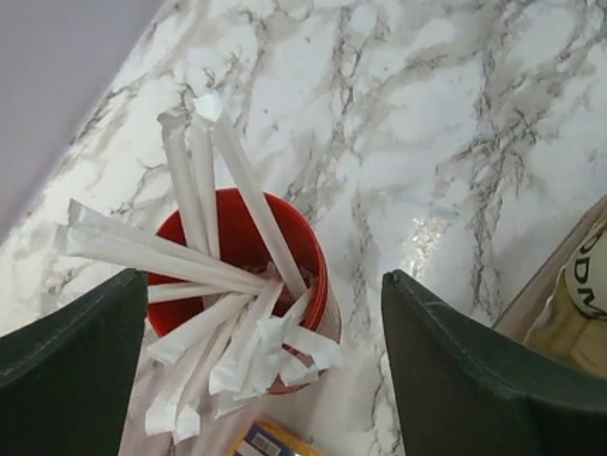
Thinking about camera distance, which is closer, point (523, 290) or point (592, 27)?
point (523, 290)

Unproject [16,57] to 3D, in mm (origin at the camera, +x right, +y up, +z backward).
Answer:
(-240, 143, -448)

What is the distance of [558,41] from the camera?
512 mm

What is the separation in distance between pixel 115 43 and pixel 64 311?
0.506m

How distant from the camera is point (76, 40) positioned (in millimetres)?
502

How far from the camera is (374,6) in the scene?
1.808 feet

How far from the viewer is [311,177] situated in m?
0.494

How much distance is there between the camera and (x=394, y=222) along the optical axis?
18.52 inches

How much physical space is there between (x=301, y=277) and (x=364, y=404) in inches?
4.90

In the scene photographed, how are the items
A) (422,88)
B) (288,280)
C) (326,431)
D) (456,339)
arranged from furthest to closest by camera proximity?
(422,88) → (326,431) → (288,280) → (456,339)

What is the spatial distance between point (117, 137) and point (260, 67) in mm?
156

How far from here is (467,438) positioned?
0.272ft

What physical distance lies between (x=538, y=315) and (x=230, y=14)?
1.351 ft

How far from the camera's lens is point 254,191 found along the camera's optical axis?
0.319 metres

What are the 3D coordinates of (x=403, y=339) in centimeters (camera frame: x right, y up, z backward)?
(2.2, -2.5, -12.6)

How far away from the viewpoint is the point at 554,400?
2.56 inches

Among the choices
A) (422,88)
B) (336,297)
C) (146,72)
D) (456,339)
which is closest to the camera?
(456,339)

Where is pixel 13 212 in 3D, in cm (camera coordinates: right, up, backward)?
(-27.5, 1.5, -51.2)

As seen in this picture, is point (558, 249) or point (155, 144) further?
point (155, 144)

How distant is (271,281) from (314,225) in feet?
0.386

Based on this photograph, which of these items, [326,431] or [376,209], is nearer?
[326,431]

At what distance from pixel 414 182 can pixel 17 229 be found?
369 millimetres

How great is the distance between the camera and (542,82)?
0.499 metres
